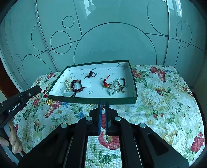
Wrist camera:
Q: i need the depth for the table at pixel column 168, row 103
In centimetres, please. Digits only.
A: 19.0
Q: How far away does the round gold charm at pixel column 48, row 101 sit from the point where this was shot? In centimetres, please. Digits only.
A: 27.6
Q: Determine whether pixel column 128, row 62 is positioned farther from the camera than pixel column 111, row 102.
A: yes
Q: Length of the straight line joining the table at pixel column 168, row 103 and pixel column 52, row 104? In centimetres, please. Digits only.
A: 42.1
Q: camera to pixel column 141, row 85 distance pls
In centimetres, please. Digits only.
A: 27.1
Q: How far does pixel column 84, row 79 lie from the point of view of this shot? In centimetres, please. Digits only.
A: 32.5
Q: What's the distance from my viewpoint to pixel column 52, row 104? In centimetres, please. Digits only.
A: 26.2
